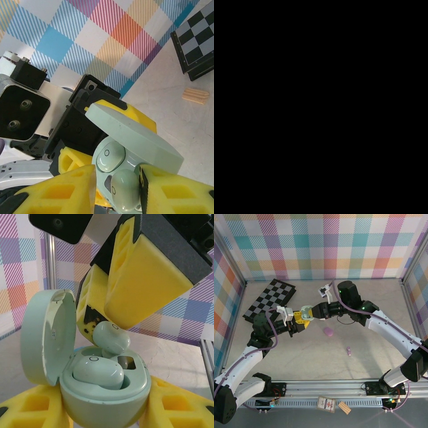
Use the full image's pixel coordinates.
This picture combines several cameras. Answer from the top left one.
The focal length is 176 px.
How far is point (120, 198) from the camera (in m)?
0.085
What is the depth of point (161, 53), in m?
0.603
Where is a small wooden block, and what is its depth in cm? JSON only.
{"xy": [196, 95], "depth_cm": 42.6}
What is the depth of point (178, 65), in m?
0.526
